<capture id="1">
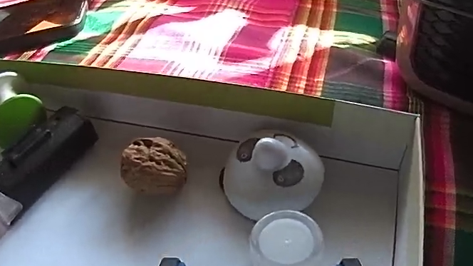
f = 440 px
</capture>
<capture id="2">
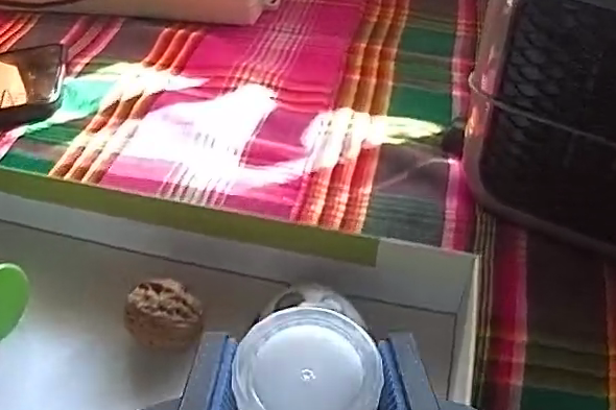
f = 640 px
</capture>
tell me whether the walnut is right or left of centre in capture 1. Left
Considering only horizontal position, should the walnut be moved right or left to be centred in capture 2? Right
